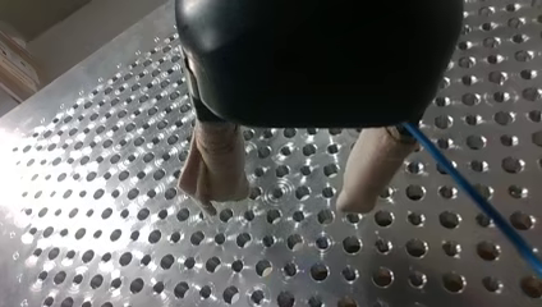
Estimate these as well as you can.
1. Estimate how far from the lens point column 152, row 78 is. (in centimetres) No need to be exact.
About 31 centimetres.
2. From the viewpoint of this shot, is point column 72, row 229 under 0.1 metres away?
no
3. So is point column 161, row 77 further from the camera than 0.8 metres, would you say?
no
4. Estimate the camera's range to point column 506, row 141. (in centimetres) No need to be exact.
Point column 506, row 141 sits about 19 centimetres away.
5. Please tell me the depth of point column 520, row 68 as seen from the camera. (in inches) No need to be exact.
Approximately 8 inches.
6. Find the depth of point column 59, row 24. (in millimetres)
It's roughly 2134 millimetres from the lens.
